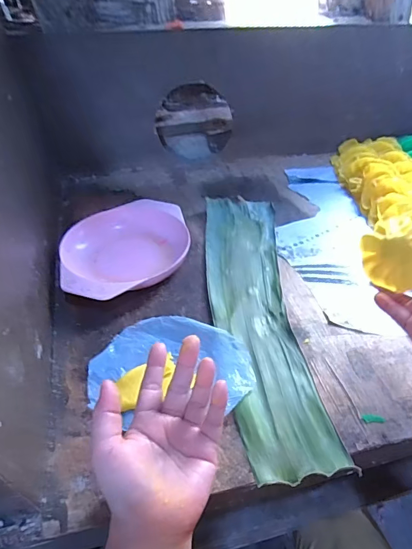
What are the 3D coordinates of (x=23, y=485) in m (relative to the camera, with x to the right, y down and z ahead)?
(-0.125, 0.147, 0.274)

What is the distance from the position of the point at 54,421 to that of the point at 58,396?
0.027m

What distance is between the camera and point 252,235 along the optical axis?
0.551 metres

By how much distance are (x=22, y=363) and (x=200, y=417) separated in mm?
149

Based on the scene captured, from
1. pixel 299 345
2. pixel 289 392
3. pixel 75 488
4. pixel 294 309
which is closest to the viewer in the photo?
pixel 75 488

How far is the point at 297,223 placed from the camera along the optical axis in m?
0.572

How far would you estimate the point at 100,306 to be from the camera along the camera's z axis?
0.470 metres

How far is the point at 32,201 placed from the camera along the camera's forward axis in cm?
49.3

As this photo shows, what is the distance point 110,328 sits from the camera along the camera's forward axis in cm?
44.4

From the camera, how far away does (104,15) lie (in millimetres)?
758

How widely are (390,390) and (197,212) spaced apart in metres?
0.379

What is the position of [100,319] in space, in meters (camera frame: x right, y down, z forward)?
(-0.112, 0.054, 0.455)

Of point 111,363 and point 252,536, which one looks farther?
point 252,536

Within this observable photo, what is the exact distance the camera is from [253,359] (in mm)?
387

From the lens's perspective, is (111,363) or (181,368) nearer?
(181,368)

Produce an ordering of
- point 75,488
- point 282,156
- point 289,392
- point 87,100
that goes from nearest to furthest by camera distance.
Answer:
point 75,488
point 289,392
point 87,100
point 282,156

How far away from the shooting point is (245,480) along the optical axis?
0.295 metres

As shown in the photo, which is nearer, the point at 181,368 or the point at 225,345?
the point at 181,368

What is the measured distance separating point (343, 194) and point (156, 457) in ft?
1.614

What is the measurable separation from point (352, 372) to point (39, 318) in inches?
12.17

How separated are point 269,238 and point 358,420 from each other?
284mm

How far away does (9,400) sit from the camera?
0.297m

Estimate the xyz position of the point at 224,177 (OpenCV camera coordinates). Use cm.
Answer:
(3.4, -14.6, 67.7)
